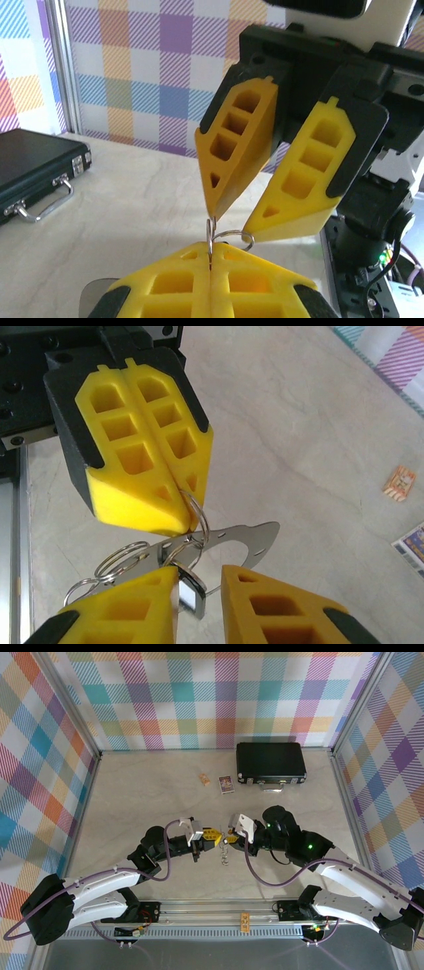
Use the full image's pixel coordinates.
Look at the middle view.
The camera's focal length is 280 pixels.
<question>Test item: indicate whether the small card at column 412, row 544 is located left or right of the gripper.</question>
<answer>right</answer>
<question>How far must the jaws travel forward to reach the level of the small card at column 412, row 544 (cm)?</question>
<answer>21.9</answer>
